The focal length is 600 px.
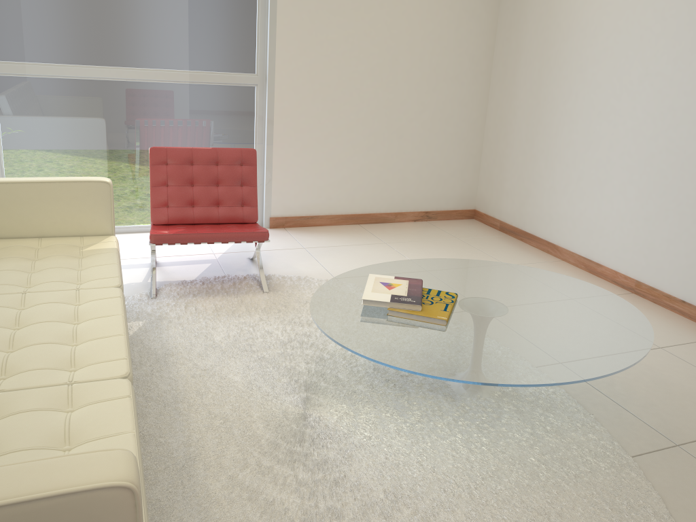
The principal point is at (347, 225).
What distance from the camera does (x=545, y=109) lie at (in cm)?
491

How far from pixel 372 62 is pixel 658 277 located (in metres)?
2.77

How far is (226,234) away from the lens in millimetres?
3574

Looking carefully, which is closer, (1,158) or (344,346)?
(344,346)

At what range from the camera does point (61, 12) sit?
4.22 meters

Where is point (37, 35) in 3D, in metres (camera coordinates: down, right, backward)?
(-1.33, -2.17, -4.20)

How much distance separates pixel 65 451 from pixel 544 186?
4240mm

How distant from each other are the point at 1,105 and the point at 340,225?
2.76 m

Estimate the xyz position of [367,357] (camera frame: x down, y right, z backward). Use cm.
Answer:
(48, 7, -217)

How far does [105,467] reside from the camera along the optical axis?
1.02 m

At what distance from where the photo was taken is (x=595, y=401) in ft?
9.02

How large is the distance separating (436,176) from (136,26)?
285cm

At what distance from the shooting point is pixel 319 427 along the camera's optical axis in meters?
2.41

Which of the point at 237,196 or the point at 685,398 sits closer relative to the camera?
the point at 685,398

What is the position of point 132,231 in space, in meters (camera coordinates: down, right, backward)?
(0.05, -1.71, -4.79)

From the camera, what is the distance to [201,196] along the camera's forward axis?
13.0 ft

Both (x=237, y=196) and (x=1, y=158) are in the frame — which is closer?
(x=237, y=196)

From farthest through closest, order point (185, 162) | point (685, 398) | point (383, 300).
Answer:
point (185, 162) → point (685, 398) → point (383, 300)

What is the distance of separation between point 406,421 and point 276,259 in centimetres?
212

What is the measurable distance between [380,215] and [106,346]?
145 inches

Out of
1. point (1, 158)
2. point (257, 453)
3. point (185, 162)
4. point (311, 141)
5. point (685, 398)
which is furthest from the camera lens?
point (311, 141)

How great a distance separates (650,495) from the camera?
214cm

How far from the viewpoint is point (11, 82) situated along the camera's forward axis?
4219 mm
